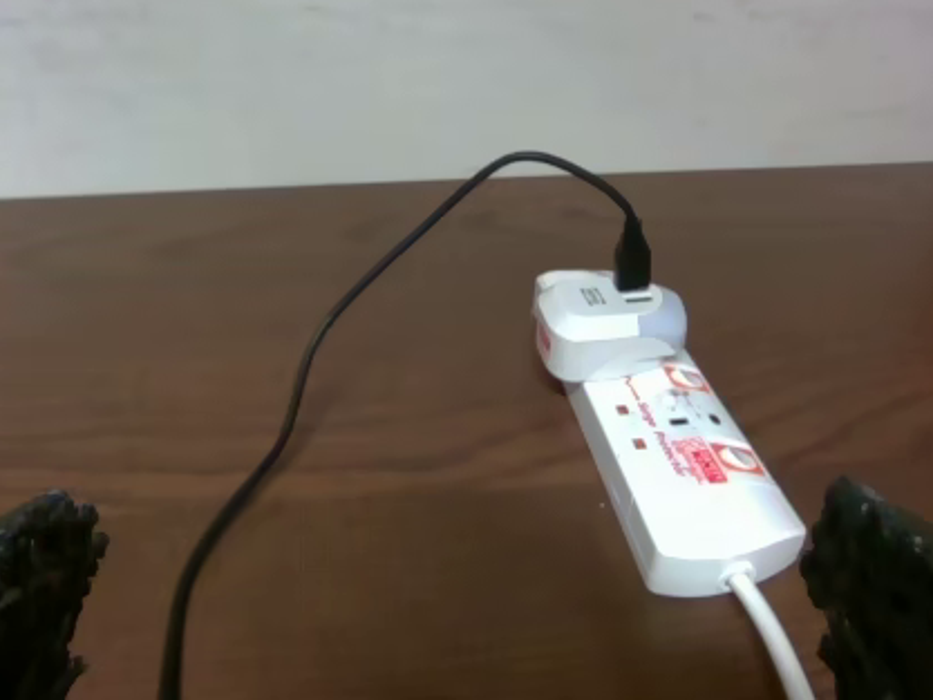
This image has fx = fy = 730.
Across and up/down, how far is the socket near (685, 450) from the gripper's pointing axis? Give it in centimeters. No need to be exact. 11 centimetres to the right, then 12 centimetres down.
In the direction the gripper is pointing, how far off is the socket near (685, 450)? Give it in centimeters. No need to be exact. Approximately 18 centimetres.
